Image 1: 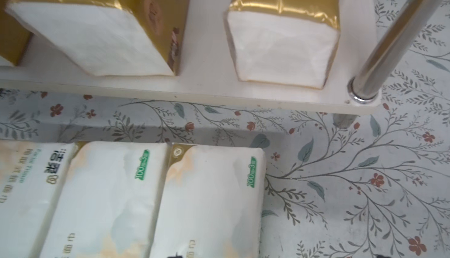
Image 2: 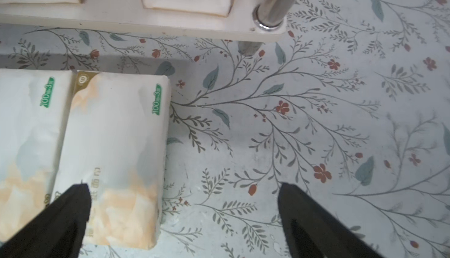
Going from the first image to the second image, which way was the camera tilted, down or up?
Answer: down
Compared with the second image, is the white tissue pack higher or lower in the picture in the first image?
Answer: lower
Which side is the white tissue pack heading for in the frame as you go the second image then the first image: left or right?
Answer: right
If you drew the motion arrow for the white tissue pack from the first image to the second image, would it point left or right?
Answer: left
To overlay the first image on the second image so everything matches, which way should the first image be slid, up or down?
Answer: up
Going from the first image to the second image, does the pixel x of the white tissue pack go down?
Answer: yes
